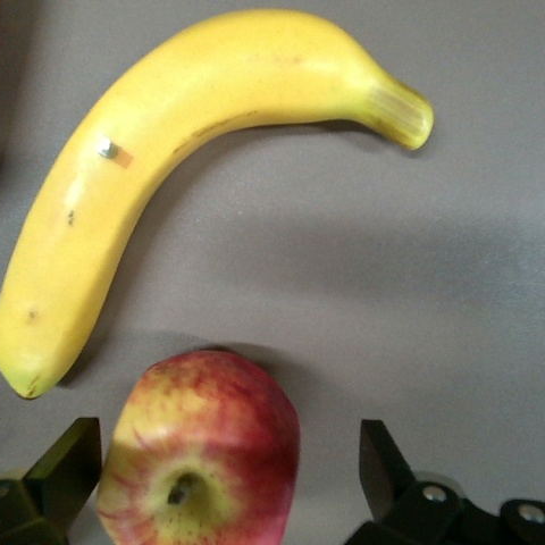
Q1. In a straight line, how far is the apple near (201,453) from the fingertips? Tell me briefly.
A1. About 3.5 centimeters from the apple near (201,453).

Q2. Robot, how far up or down in your own frame do you need to shift to line up with the banana near (137,134)? Tell me briefly.
A2. Approximately 11.1 centimeters up.

Q3. How much left-right adjustment before the fingers are lined up with the banana near (137,134)? Tell me briefly.
A3. It's 3.0 centimeters left.

